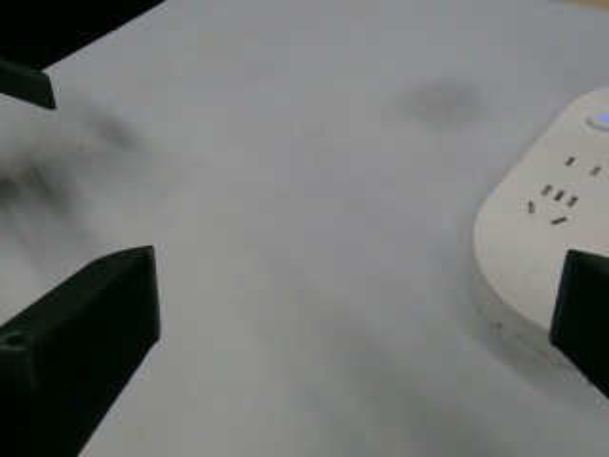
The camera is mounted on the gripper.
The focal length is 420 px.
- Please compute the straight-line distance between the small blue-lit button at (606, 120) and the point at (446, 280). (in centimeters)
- Straight line: 12.3 centimeters.
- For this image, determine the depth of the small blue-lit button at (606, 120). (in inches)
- The small blue-lit button at (606, 120) sits about 8.7 inches away.
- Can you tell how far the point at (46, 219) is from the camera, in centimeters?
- Close to 32.8 centimeters.
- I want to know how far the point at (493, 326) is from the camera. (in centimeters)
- Depth: 20.1 centimeters.
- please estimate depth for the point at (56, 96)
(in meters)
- Close to 0.446 meters.
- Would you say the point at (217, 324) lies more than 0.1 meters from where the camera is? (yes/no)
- Yes.
